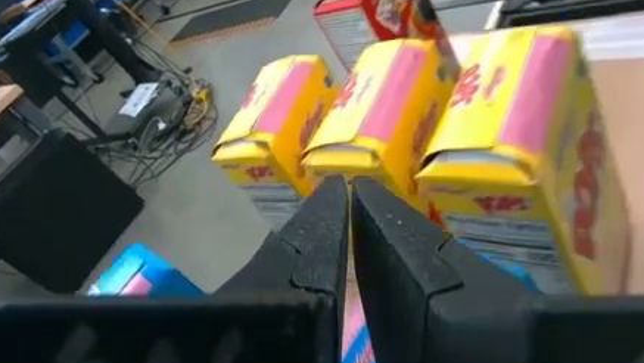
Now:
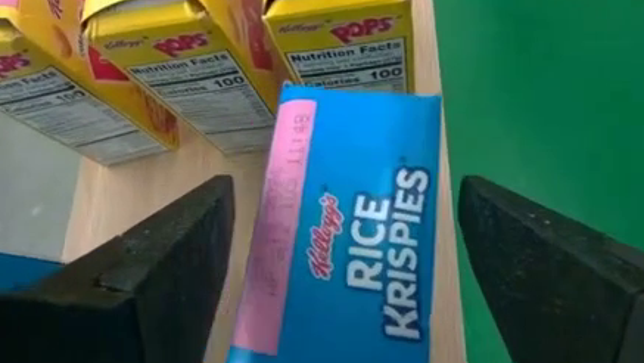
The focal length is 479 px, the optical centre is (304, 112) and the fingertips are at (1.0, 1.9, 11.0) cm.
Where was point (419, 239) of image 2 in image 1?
out of view
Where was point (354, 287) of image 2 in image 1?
out of view
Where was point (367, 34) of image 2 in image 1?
[507, 210]
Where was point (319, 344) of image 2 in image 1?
out of view
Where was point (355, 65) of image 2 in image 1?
[506, 239]
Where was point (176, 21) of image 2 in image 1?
[360, 165]
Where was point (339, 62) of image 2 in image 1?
[489, 232]
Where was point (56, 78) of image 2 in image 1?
[289, 190]
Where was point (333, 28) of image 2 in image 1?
[475, 197]
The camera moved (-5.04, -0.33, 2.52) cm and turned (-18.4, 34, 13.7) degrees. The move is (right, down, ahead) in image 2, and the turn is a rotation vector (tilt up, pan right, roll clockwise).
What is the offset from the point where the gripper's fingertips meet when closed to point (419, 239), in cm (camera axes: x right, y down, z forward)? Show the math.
Same point in image 1: out of view, so can't triangulate
Depth ≈ 9.6 cm
Right of the camera = (x - centre x) * depth / focal length = (419 - 304) * 9.6 / 479 = 2.3 cm
Down from the camera = (y - centre y) * depth / focal length = (239 - 112) * 9.6 / 479 = 2.5 cm
Offset = (right, down, depth) - fingertips = (2.3, 2.5, 9.6) - (1.0, 1.9, 11.0) = (1.3, 0.6, -1.4) cm
Is that point where the fingertips would close? yes
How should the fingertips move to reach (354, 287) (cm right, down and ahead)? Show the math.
Same point in image 1: out of view, so can't triangulate
Depth ≈ 9.5 cm
Right of the camera = (x - centre x) * depth / focal length = (354 - 304) * 9.5 / 479 = 1.0 cm
Down from the camera = (y - centre y) * depth / focal length = (287 - 112) * 9.5 / 479 = 3.5 cm
Offset = (right, down, depth) - fingertips = (1.0, 3.5, 9.5) - (1.0, 1.9, 11.0) = (0.0, 1.6, -1.5) cm
Is that point where the fingertips would close? yes
